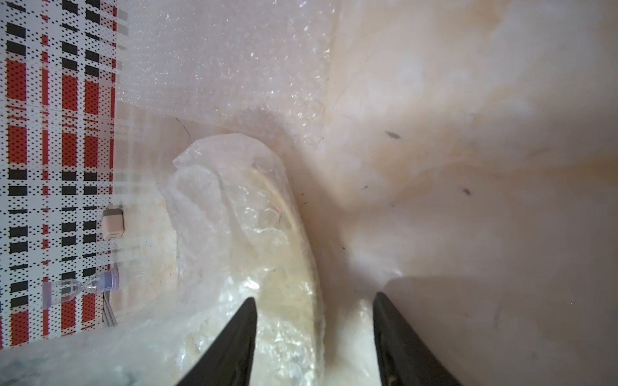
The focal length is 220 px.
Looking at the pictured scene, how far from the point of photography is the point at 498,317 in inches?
2.86

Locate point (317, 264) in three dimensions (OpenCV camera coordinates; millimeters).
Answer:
(5, 38, 119)

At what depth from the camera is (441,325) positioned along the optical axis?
8.3cm

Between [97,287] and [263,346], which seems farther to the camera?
[97,287]

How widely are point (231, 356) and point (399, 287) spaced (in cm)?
6.8

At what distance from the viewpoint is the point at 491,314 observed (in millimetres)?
74

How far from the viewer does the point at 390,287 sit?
0.310ft

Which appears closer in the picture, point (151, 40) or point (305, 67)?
point (305, 67)

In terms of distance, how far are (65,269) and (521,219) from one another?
0.81m

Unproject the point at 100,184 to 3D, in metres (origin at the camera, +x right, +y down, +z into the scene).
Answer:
(-0.522, -0.014, 0.538)

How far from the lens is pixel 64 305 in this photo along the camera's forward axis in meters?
0.52

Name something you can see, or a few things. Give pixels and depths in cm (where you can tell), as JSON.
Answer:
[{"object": "white cube", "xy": [114, 224], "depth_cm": 40.1}, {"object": "small hourglass", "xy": [84, 287]}]

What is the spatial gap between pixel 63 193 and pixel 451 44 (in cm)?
74.8

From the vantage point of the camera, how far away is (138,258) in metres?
0.34

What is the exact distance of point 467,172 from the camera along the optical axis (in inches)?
3.05

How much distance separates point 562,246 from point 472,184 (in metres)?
0.03

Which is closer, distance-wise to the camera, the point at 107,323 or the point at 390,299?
the point at 390,299

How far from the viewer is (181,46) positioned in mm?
231
